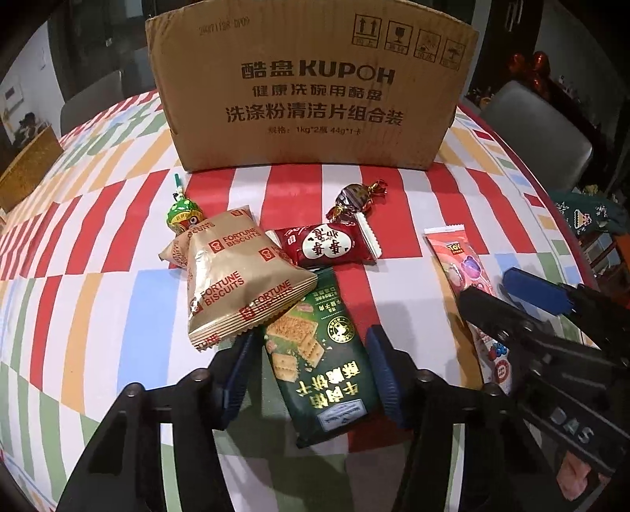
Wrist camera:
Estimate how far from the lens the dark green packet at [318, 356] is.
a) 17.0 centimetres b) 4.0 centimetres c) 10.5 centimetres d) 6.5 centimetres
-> c) 10.5 centimetres
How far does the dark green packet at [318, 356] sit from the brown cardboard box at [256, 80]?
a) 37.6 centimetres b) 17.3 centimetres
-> b) 17.3 centimetres
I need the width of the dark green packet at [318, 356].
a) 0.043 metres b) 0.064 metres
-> a) 0.043 metres
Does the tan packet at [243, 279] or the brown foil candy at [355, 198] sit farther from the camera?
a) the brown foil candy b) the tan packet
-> a) the brown foil candy
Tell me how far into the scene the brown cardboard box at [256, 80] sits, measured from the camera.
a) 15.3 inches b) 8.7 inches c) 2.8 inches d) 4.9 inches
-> d) 4.9 inches
